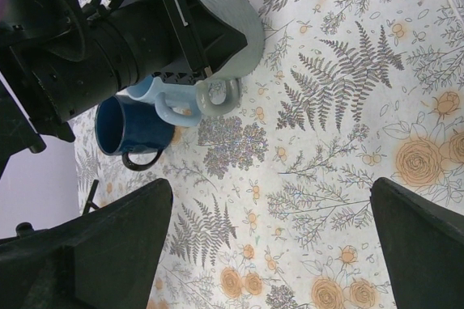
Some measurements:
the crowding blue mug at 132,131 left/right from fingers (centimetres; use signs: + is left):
+19.3
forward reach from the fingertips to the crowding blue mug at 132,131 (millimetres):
240
